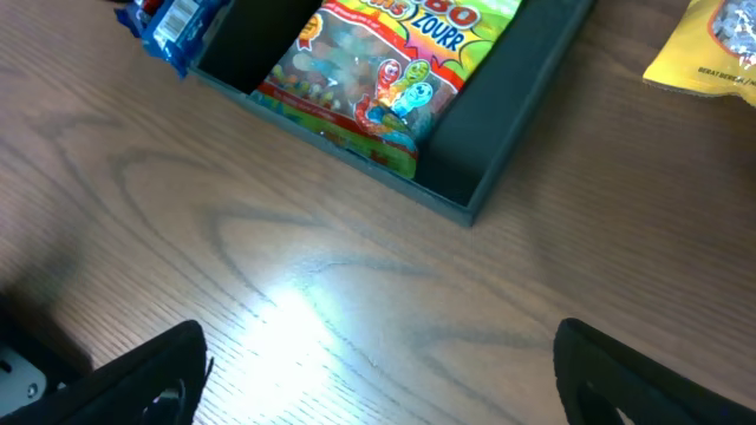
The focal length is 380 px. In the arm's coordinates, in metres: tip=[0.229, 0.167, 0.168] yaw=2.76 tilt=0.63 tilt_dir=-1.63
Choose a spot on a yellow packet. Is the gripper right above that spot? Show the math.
Yellow packet: pixel (704, 64)
Where the gripper would land: (433, 300)
Offset right in the picture ≈ 0.167 m
Offset up in the picture ≈ 0.143 m
Picture right, in the arm's axes = (cos(yaw), sin(yaw)) = (cos(2.76), sin(2.76)) = (-0.928, 0.372)
Picture up, in the arm's axes = (-sin(yaw), cos(yaw)) = (-0.372, -0.928)
Move = offset right · picture right + offset up · picture up = 0.167 · (-0.928, 0.372) + 0.143 · (-0.372, -0.928) = (-0.208, -0.071) m
Goal = tip + move = (0.229, 0.167) + (-0.208, -0.071) = (0.021, 0.096) m
Distance to move = √((-0.208)² + (-0.071)²) = 0.220 m
Lined up (within 0.02 m)? 0.220 ≥ 0.02, so no
